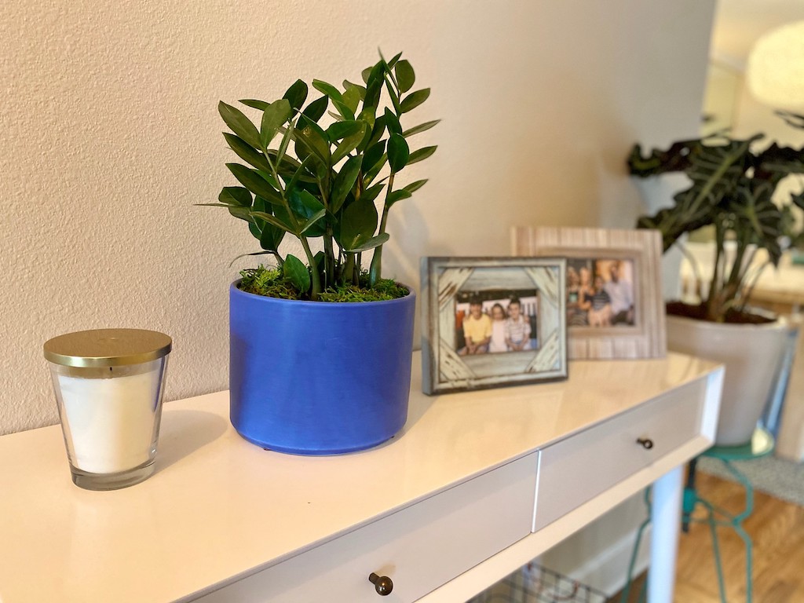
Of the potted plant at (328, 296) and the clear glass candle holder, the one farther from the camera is the potted plant.
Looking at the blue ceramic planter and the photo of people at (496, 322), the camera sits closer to the blue ceramic planter.
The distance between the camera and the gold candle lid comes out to 708 mm.
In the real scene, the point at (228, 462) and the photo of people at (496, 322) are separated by 410 mm, point to point.
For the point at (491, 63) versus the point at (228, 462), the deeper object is the point at (491, 63).
